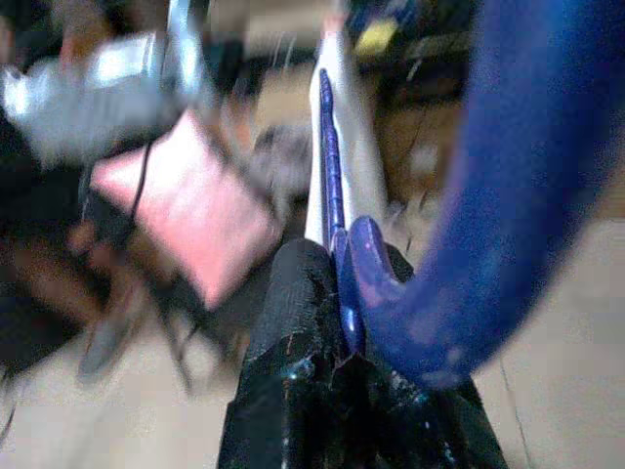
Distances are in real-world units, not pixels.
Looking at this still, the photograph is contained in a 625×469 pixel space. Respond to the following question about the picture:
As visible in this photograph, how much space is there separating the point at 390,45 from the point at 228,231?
2.439ft

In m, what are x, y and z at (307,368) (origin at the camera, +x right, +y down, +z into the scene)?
(-0.001, 0.021, 0.061)

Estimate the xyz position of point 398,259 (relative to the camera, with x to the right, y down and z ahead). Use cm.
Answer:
(1.8, 0.7, 8.5)

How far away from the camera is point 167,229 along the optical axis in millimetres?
857

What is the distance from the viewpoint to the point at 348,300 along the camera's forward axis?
0.237ft

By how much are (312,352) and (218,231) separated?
2.760ft

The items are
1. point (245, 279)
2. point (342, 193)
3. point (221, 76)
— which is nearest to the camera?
point (342, 193)

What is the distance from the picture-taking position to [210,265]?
86.5 cm

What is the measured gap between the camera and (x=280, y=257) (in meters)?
0.091

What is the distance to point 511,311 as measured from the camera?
60mm

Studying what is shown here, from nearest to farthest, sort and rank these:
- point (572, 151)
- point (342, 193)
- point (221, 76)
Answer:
point (572, 151) → point (342, 193) → point (221, 76)

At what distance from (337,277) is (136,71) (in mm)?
277

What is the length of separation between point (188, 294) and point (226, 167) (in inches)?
12.27

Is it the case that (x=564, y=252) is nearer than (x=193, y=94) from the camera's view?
Yes

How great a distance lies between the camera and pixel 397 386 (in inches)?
2.58

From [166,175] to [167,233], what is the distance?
4.89 inches

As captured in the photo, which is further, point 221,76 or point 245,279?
point 245,279

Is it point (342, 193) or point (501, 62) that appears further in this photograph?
point (342, 193)

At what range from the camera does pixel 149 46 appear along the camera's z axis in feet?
0.941

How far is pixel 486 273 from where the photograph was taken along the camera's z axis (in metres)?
0.059

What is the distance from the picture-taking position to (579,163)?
0.057 m

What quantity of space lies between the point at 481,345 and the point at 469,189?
0.024m

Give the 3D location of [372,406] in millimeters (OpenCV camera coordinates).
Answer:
(10, 29, 65)
